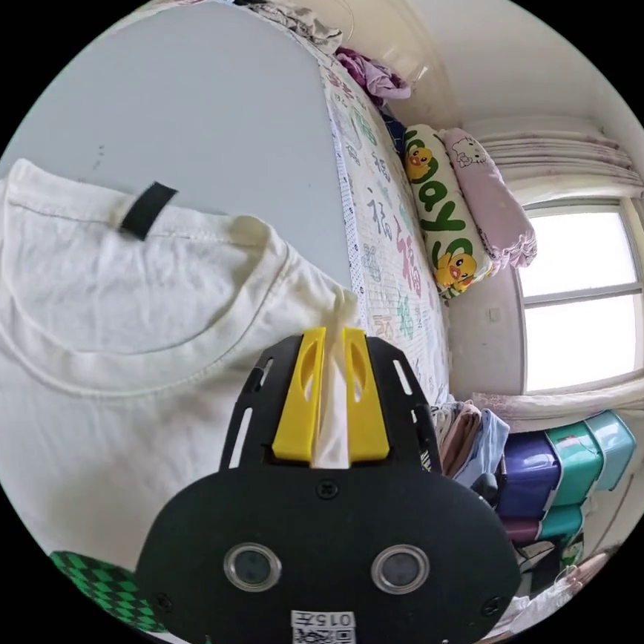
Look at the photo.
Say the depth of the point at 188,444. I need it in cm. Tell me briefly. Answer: The point at 188,444 sits 8.9cm from the camera.
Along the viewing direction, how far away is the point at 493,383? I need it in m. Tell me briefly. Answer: The distance between the lens and the point at 493,383 is 1.071m.
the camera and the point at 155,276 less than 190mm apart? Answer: yes
